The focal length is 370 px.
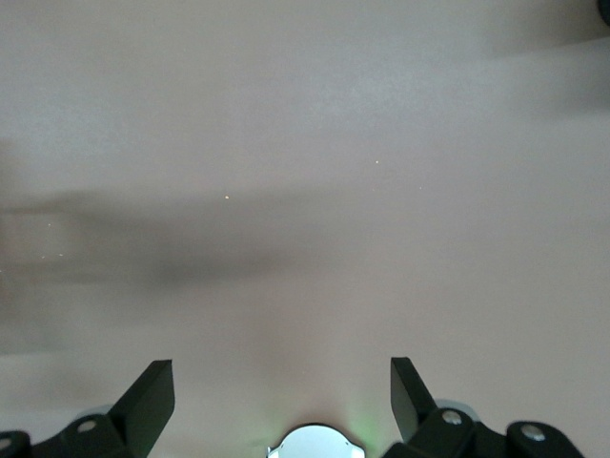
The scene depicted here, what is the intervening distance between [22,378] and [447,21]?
0.974m

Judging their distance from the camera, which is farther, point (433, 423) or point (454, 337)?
point (454, 337)

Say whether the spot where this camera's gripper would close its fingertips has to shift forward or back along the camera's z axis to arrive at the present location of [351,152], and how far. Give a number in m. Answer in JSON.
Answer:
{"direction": "forward", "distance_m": 0.417}

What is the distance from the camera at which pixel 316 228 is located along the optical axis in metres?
0.613

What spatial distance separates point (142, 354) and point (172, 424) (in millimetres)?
162

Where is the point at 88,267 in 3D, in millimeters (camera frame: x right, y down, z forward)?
(-386, 65, 644)

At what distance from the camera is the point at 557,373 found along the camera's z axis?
666 millimetres

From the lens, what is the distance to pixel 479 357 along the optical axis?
663 millimetres

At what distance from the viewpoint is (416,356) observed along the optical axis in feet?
2.189

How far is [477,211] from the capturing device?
597mm

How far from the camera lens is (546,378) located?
2.195 ft

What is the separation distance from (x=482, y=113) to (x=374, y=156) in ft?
0.577

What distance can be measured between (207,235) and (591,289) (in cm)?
66.0

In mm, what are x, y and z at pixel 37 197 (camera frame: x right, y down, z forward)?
(-454, -56, 615)

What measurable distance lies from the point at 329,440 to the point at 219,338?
27.9 cm

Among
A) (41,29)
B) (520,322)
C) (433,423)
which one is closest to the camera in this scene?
(433,423)

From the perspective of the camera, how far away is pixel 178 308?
659mm

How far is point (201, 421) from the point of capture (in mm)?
720

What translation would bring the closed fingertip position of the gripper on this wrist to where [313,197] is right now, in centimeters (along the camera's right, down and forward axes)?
(2.0, -11.2, 43.6)

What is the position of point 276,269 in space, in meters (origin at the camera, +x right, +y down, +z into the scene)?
(-0.052, 0.067, 0.634)

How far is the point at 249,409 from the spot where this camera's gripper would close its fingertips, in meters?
0.624

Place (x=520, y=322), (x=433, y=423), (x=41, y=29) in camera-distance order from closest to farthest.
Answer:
(x=433, y=423) → (x=41, y=29) → (x=520, y=322)

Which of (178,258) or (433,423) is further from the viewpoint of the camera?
(178,258)

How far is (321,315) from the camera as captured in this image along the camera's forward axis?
0.652 metres

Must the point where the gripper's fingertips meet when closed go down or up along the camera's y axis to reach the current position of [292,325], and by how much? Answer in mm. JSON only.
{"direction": "down", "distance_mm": 111}

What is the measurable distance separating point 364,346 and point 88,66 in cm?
64.6
